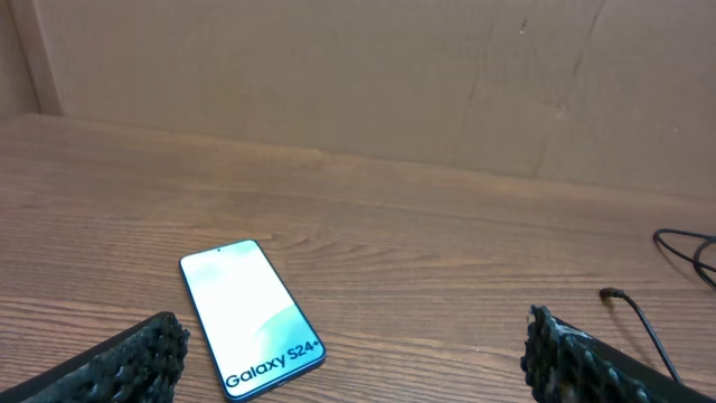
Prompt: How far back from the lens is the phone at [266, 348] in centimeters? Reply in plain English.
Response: Somewhere near 27 cm.

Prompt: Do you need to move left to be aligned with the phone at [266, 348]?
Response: Yes

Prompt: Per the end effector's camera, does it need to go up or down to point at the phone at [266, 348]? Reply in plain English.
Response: Nudge it down.

